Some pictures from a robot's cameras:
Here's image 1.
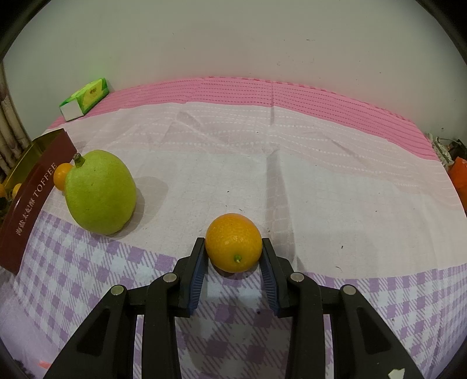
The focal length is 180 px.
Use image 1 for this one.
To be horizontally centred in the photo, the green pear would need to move right.
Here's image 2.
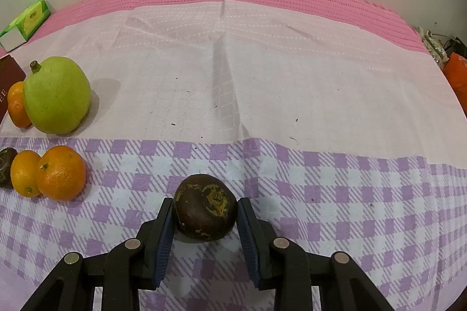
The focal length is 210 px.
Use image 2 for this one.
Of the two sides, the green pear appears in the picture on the left.
